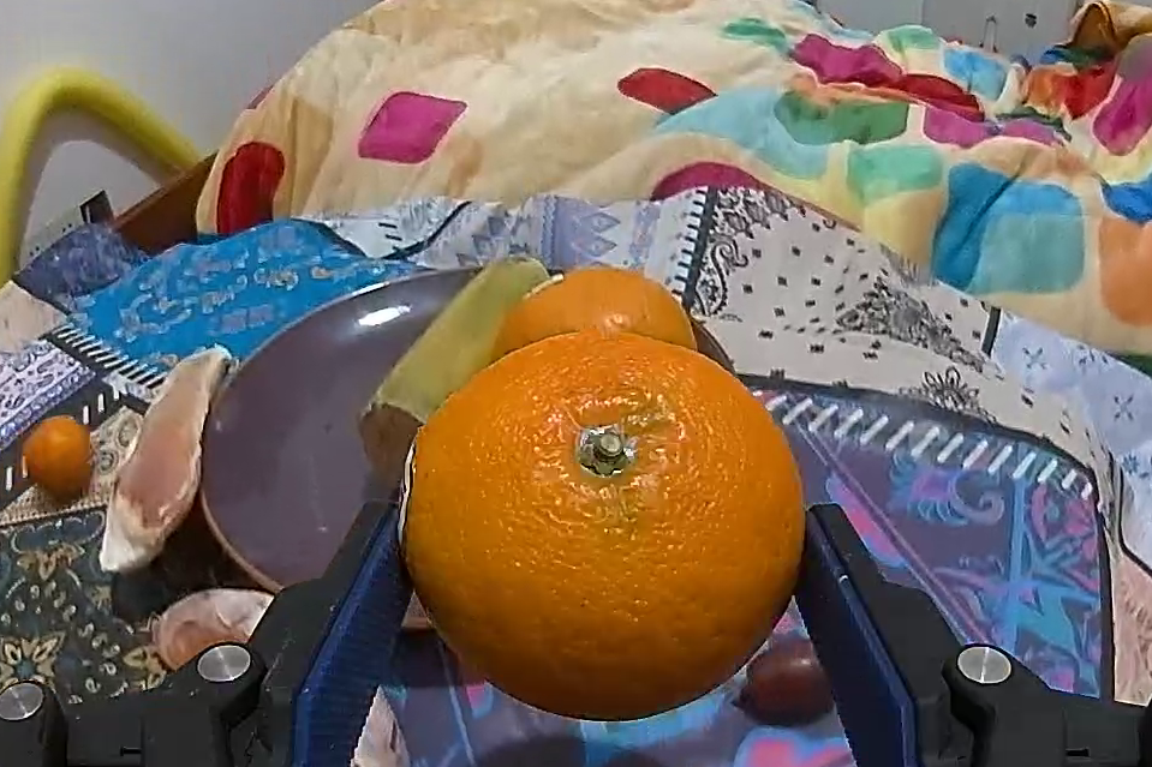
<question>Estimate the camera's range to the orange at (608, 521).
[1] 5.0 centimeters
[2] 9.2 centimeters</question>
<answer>2</answer>
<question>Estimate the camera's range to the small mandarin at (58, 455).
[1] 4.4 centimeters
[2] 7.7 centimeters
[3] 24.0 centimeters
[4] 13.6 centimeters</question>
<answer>3</answer>
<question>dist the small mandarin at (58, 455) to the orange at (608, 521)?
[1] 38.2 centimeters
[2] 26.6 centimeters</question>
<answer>2</answer>
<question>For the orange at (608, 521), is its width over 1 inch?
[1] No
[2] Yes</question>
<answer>2</answer>
